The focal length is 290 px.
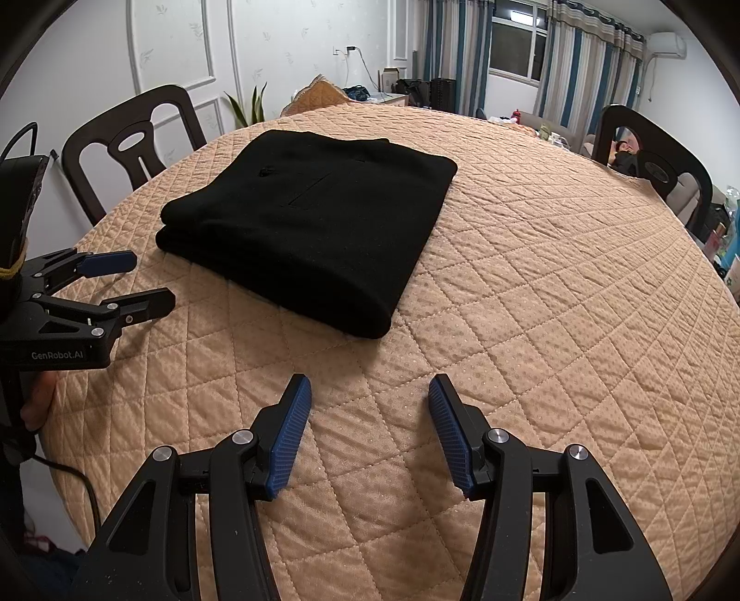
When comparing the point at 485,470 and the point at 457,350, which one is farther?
the point at 457,350

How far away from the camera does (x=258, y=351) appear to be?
0.445ft

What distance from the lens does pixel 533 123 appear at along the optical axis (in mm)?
2234

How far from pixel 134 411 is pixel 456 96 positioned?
4.369 metres

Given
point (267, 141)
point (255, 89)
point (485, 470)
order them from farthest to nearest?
point (255, 89), point (267, 141), point (485, 470)

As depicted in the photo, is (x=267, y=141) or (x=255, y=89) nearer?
(x=267, y=141)

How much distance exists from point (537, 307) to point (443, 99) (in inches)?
158.09

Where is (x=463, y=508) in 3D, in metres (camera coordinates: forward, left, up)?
(0.088, -0.037, -0.078)

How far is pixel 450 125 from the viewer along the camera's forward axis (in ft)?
1.368

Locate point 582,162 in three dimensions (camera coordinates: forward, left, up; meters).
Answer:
(0.382, -0.415, 0.287)

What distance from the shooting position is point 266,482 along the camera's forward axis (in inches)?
2.47

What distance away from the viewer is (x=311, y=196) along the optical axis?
181 mm

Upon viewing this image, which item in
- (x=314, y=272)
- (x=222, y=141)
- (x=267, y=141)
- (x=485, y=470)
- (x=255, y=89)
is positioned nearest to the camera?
(x=485, y=470)

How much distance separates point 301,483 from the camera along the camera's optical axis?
0.316 feet

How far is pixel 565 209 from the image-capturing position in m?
0.237

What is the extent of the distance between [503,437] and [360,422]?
2.38 inches

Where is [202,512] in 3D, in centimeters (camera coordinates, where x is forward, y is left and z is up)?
(8.2, 6.9, -8.5)

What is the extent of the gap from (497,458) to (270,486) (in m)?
0.063

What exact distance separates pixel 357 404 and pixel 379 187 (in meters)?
0.148

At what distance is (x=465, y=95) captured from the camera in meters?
2.949

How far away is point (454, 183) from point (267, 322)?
0.706 feet

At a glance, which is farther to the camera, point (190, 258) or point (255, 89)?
point (255, 89)

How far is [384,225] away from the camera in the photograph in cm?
15.9
